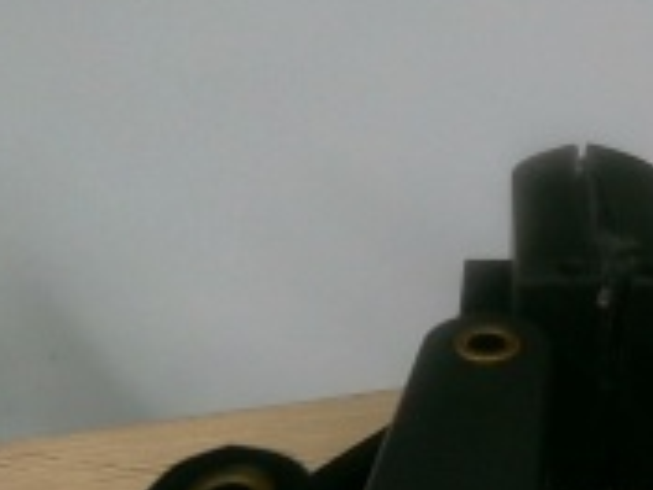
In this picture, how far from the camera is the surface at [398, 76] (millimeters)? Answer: approximately 317 millimeters
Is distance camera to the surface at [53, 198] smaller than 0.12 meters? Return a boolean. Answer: false
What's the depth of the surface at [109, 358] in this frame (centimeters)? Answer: approximately 25.6 centimeters
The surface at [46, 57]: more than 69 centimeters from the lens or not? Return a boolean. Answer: false
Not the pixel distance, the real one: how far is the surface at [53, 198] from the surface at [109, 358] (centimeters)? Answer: approximately 7.4 centimeters
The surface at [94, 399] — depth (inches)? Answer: approximately 9.8 inches
